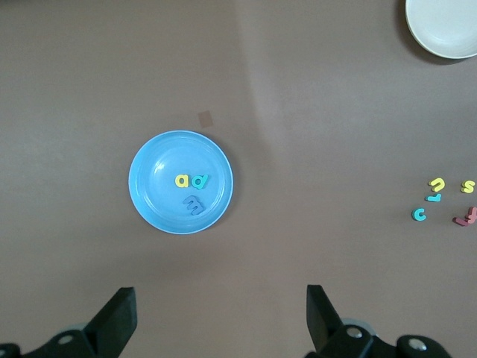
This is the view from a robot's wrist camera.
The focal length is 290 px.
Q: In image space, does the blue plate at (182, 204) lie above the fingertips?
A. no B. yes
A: B.
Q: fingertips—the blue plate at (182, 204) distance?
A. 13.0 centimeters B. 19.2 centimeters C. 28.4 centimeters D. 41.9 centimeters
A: D.
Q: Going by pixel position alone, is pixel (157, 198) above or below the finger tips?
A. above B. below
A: A.
